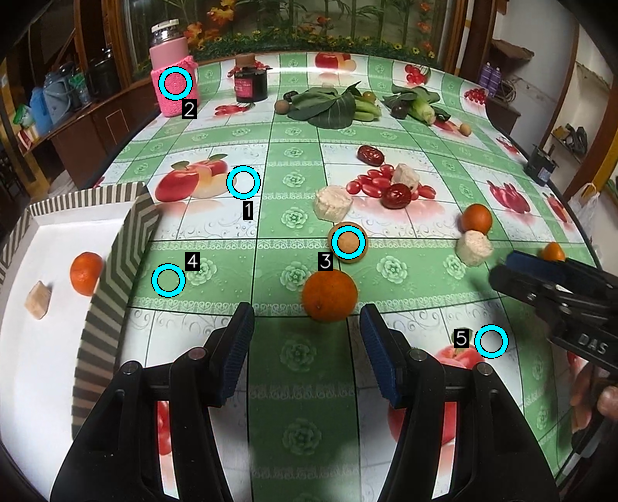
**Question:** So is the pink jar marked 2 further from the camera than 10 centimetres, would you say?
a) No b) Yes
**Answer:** b

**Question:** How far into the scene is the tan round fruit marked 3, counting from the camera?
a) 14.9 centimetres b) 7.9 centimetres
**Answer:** a

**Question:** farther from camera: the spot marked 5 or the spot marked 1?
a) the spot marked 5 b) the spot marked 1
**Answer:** b

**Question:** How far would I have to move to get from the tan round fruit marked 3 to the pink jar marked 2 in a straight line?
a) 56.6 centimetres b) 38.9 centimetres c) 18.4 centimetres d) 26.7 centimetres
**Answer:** b

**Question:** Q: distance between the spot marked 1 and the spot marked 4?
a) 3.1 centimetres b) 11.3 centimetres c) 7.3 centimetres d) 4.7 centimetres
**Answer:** b

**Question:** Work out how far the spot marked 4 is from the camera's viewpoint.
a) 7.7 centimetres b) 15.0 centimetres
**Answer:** b

